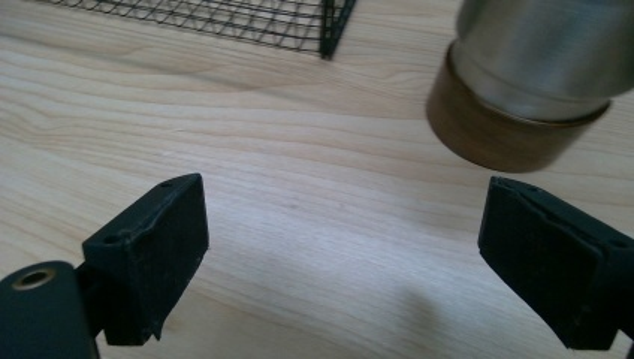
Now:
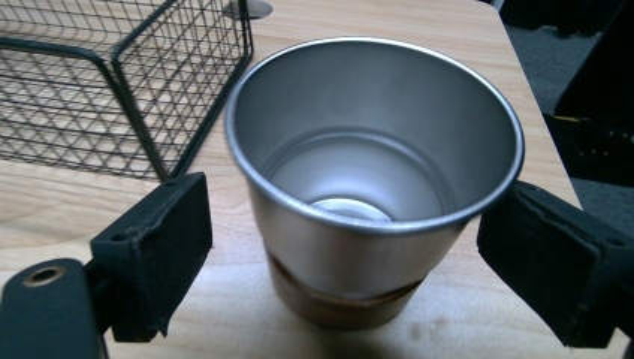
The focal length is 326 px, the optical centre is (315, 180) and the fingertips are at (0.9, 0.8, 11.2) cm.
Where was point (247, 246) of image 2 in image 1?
[406, 107]
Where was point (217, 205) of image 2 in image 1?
[370, 75]
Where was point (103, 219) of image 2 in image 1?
[273, 76]
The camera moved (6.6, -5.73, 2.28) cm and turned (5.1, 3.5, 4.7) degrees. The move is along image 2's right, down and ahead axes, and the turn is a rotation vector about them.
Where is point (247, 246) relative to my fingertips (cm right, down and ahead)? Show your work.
In image 1: (406, 107)
Lens distortion: small
Without the rotation = (406, 107) rotated by (-5.1, -3.5, -4.7) degrees = (379, 132)
Disparity in x = 379 − 247 = 132 px
Pixels from centre = 379 − 315 = 64 px
Depth = (focal length × move right − pixels from centre × move ahead) / disparity = (326 × 6.6 − 64 × 2.28) / 132 = (2151.6 − 145.92) / 132 = 2005.68 / 132 = 15.2 cm
Right of the camera = (x − centre x) × depth / focal length = (247 − 315) × 15.2 / 326 = -3.2 cm
Down from the camera = (y − centre y) × depth / focal length = (246 − 180) × 15.2 / 326 = 3.1 cm
Offset = (right, down, depth) − fingertips = (-3.2, 3.1, 15.2) − (0.9, 0.8, 11.2) = (-4.1, 2.3, 4.0) cm
Between the fingers? no
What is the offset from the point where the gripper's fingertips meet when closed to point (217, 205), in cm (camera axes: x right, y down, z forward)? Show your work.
In image 1: (370, 75)
Lens distortion: small
Without the rotation = (370, 75) rotated by (-5.1, -3.5, -4.7) degrees = (341, 104)
Disparity in x = 341 − 217 = 124 px
Pixels from centre = 341 − 315 = 26 px
Depth = (focal length × move right − pixels from centre × move ahead) / disparity = (326 × 6.6 − 26 × 2.28) / 124 = (2151.6 − 59.28) / 124 = 2092.32 / 124 = 16.9 cm
Right of the camera = (x − centre x) × depth / focal length = (217 − 315) × 16.9 / 326 = -5.1 cm
Down from the camera = (y − centre y) × depth / focal length = (205 − 180) × 16.9 / 326 = 1.3 cm
Offset = (right, down, depth) − fingertips = (-5.1, 1.3, 16.9) − (0.9, 0.8, 11.2) = (-6.0, 0.5, 5.7) cm
Between the fingers? no
